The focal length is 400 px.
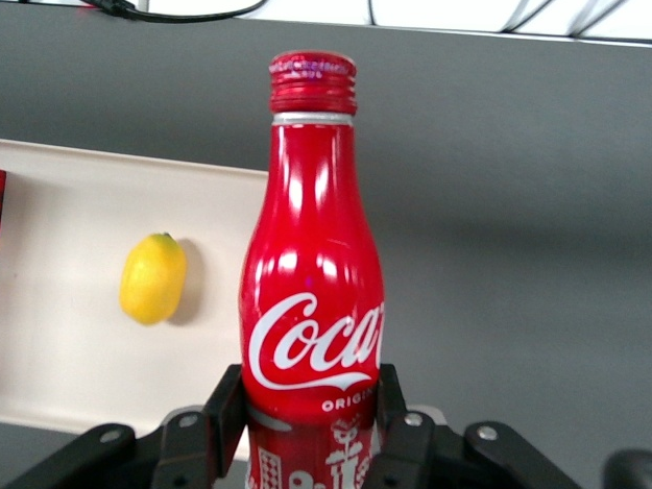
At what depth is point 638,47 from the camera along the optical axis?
369mm

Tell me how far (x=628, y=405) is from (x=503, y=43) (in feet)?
1.156

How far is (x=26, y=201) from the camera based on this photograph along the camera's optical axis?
1.267 feet

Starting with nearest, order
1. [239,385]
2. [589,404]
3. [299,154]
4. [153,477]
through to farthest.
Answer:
[153,477] → [299,154] → [239,385] → [589,404]

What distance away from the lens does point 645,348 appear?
1.171 ft

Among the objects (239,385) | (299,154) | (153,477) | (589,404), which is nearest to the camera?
(153,477)

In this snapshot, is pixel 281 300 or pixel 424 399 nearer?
pixel 281 300

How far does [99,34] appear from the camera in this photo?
391 mm

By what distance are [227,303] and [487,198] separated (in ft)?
0.850

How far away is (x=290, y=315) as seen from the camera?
0.374 feet

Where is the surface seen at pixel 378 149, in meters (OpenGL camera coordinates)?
(0.049, 0.089, -0.376)

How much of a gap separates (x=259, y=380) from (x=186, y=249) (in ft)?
0.911

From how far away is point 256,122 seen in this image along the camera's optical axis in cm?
38.1

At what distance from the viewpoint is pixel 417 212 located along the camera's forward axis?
372mm

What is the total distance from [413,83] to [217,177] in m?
0.204

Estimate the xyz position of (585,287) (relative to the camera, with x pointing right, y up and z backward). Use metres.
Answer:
(0.238, -0.039, -0.362)

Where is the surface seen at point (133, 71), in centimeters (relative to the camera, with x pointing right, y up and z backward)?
(-18.6, 16.7, -38.8)

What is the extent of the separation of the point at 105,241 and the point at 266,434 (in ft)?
1.052

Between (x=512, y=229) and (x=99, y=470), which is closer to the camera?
(x=99, y=470)

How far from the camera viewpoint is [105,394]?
374 millimetres

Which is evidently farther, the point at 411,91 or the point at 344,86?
the point at 411,91

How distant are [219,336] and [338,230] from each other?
290mm

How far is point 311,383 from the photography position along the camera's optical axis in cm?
11.8
